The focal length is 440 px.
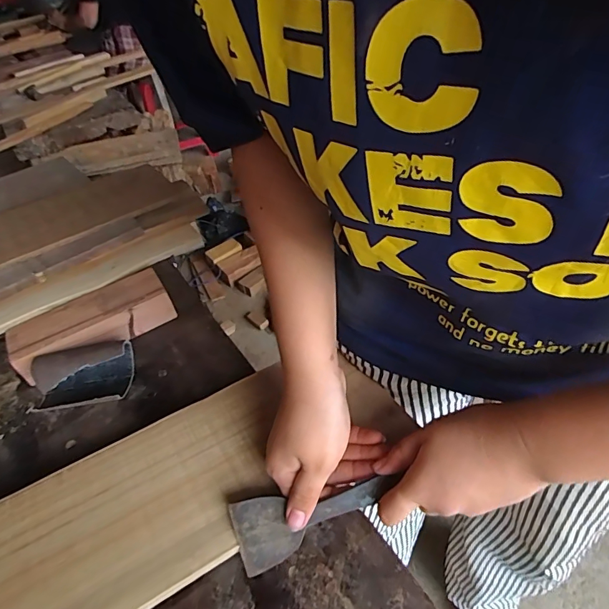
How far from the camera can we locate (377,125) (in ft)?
0.540

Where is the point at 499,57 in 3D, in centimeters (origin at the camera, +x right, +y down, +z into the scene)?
(6.0, -7.6, 13.5)

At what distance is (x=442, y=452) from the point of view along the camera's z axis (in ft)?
1.012

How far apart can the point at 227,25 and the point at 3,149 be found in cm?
147.6

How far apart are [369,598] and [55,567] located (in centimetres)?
23.9

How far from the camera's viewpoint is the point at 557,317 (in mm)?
233

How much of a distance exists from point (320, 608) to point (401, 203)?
0.298 meters

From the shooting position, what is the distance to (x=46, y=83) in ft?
5.541

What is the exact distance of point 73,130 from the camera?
1.450 meters

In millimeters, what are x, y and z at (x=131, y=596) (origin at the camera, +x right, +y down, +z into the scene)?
(-126, 213, 321)

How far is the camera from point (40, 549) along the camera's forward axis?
0.344 meters

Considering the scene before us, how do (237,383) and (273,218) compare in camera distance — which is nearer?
(273,218)

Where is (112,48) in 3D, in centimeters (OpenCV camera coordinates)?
(-96.2, -127.6, 219.7)

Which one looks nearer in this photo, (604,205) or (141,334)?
(604,205)

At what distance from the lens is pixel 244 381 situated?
455mm

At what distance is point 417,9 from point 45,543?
425mm

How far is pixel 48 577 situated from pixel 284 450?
20.3cm

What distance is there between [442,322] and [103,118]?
5.005 feet

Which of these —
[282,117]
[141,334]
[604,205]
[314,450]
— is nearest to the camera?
[604,205]

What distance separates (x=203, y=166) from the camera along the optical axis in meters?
2.303

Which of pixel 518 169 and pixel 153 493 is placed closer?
pixel 518 169

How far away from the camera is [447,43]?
0.458 ft

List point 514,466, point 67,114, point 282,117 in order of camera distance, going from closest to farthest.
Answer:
point 282,117
point 514,466
point 67,114
